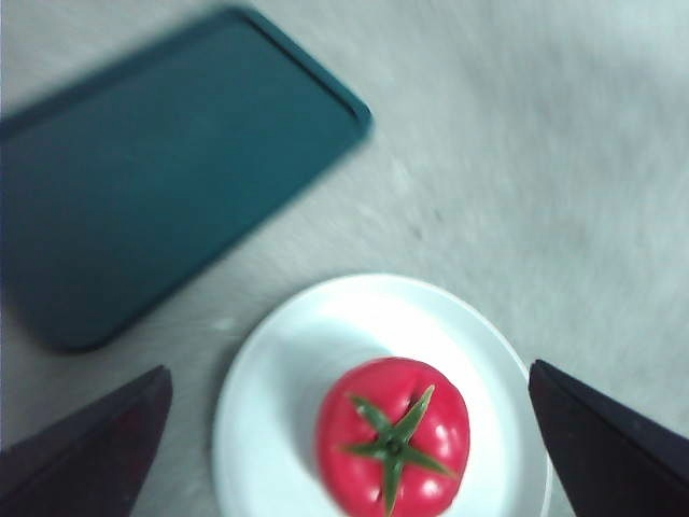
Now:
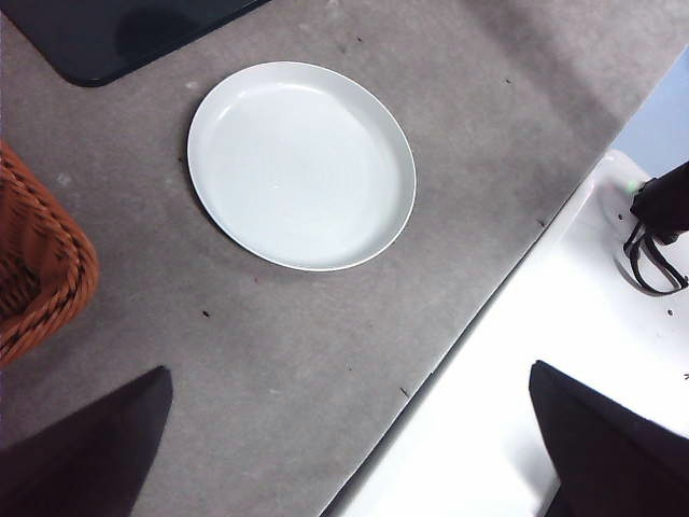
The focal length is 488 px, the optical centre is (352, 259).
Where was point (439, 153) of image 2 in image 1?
[567, 369]
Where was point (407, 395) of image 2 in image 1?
out of view
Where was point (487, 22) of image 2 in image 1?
[597, 162]
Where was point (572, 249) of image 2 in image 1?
out of view
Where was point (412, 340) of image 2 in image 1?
out of view
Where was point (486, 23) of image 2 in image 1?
[596, 164]
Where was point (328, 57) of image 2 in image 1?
[401, 249]
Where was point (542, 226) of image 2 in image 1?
out of view
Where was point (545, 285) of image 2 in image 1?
out of view
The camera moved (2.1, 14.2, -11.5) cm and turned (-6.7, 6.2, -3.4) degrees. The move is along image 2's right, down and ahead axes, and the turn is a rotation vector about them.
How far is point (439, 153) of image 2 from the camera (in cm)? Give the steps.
Match in image 1: (567, 369)
Lens distortion: small
With the camera's turn undone = (567, 369) rotated by (6.7, -6.2, 3.4) degrees = (498, 317)
Parallax in y = 317 - 153 = 164 px
Pixels from centre = 317 - 259 = 58 px
Depth = (focal length * move down - pixels from centre * move ahead) / parallax = (488 * 14.2 - 58 * (-11.5)) / 164 = (6929.6 - (-667)) / 164 = 7596.6 / 164 = 46.3 cm
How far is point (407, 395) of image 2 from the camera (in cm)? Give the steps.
Match in image 1: out of view, so can't triangulate
Estimated depth ≈ 37.6 cm
